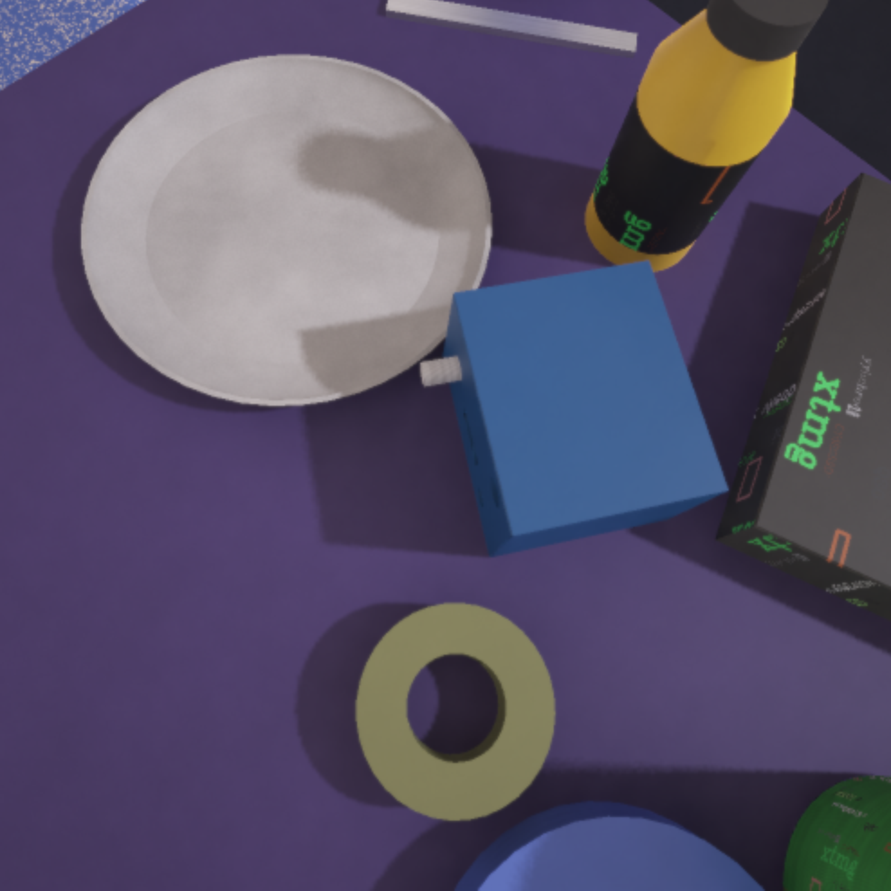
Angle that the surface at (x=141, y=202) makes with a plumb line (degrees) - 69°
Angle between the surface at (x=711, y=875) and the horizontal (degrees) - 0°
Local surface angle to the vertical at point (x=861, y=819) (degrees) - 0°
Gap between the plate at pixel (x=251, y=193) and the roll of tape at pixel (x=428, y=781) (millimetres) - 81 mm
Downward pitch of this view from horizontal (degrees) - 74°
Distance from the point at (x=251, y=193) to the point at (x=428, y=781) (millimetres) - 233 mm
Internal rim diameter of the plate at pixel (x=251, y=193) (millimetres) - 159 mm
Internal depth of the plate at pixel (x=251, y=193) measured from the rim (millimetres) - 11 mm
